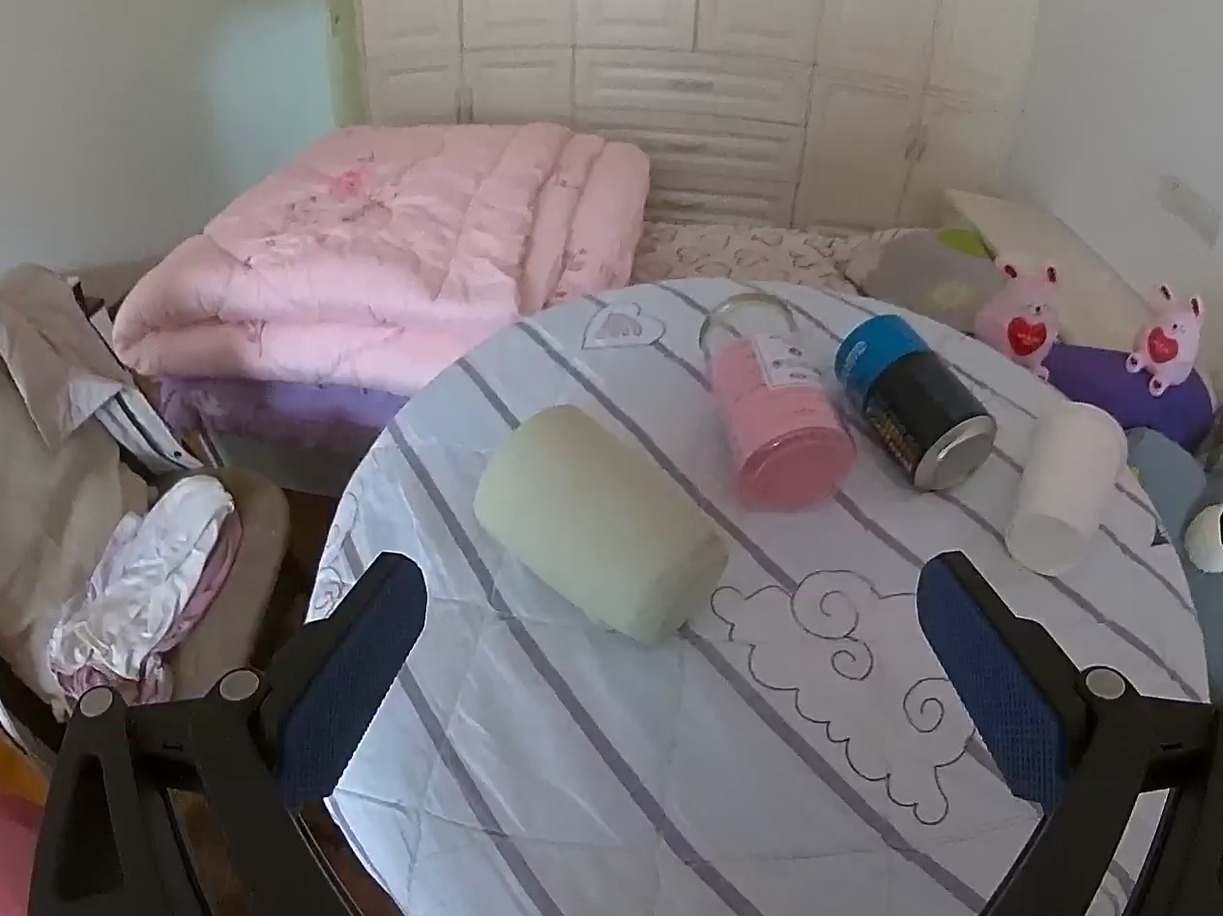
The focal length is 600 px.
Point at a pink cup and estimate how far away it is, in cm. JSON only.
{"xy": [790, 441], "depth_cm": 29.6}
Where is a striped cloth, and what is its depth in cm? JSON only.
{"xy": [769, 807], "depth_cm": 19.7}
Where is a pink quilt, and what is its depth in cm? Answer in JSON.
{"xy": [371, 262], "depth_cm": 82.5}
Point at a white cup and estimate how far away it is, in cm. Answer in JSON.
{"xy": [1080, 444], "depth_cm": 29.3}
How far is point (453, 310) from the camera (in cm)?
82.5
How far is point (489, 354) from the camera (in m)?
0.423
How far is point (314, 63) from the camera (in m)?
2.507
